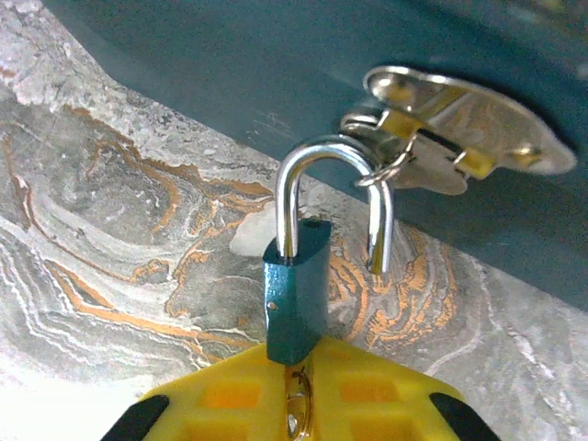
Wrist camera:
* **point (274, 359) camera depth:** 8 cm
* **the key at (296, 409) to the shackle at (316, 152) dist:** 6 cm
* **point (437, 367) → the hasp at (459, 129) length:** 7 cm
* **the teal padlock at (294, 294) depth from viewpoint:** 7 cm
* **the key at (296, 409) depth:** 8 cm
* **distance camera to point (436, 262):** 10 cm
